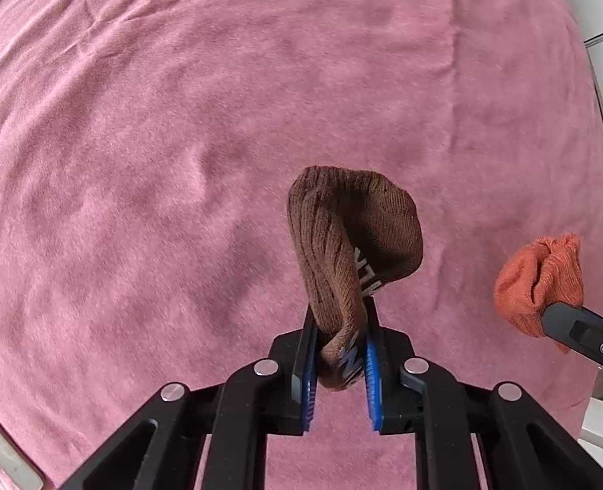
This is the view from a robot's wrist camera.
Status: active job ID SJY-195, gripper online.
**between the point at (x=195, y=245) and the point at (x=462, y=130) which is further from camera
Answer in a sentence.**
My answer is the point at (x=462, y=130).

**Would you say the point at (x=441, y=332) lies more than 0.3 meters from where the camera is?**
Nope

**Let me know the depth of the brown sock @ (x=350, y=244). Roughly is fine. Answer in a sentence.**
The brown sock @ (x=350, y=244) sits about 0.10 meters away.

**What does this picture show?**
It shows a gripper holding a brown sock over a pink cloth, with a bunched orange-red fabric item at the right.

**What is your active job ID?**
SJY-195

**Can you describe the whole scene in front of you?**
My black gripper with blue inner pads is holding a brown ribbed sock above a pink cloth. To the right, another dark gripper or tool tip is touching a bunched-up orange-red piece of fabric that looks like a sock. A bit of a pale object with a dark edge shows at the lower left.

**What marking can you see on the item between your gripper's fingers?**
It has pale lettering on it.

